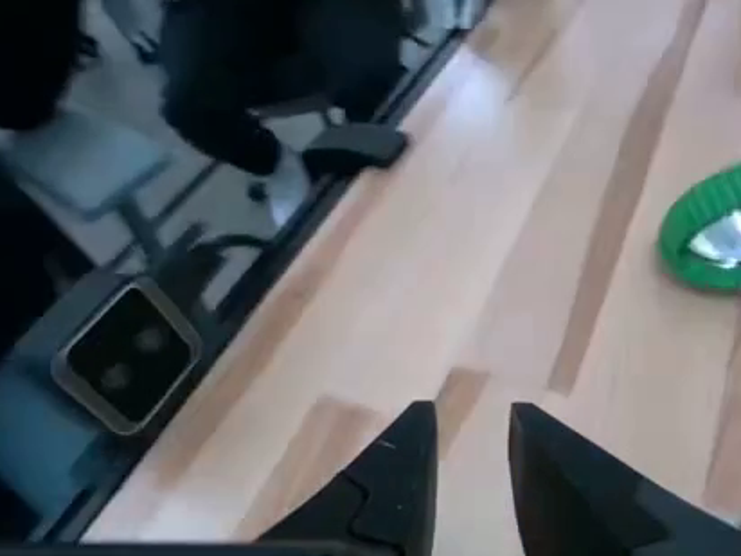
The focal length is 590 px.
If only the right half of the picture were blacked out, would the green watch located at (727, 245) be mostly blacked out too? yes
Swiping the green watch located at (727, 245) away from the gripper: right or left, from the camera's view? right
